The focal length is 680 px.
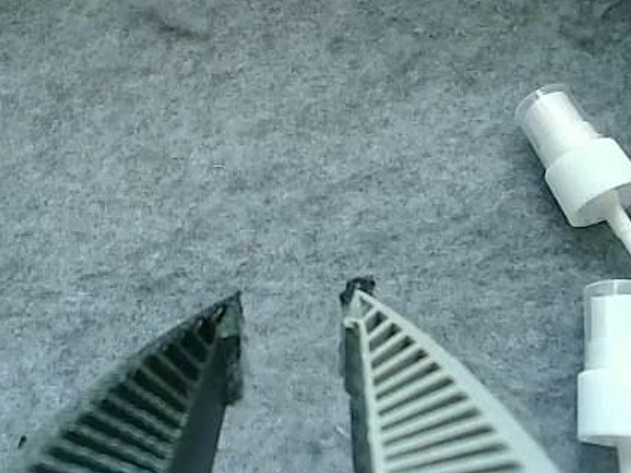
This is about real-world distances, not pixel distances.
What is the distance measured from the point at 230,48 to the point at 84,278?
0.102 m

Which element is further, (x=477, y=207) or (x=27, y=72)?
(x=27, y=72)

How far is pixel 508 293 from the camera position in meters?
0.209

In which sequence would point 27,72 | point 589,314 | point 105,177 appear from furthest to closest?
point 27,72, point 105,177, point 589,314

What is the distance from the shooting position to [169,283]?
223mm

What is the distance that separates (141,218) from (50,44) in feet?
0.307

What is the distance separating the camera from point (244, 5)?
26.3cm

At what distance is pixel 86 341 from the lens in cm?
21.8

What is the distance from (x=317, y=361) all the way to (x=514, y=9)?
14.3cm

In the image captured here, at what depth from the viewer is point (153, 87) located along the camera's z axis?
254 millimetres

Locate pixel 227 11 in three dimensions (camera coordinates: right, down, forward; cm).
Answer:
(-3.5, -8.9, 26.3)

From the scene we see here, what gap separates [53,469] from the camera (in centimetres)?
8.6

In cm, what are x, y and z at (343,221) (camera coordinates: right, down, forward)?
(0.9, -0.5, 22.4)

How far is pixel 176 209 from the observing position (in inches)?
9.17

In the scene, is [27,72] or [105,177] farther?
[27,72]

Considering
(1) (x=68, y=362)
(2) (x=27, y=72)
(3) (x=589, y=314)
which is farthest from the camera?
(2) (x=27, y=72)

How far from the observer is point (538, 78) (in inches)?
9.26

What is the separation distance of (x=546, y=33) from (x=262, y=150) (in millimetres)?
106

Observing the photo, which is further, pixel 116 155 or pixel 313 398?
pixel 116 155

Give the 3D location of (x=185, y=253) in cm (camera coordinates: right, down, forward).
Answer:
(-4.4, 0.6, 22.6)

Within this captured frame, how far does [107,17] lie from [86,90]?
0.117 feet

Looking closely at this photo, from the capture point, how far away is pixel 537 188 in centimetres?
22.0

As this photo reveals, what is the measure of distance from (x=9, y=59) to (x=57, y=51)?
0.069 ft
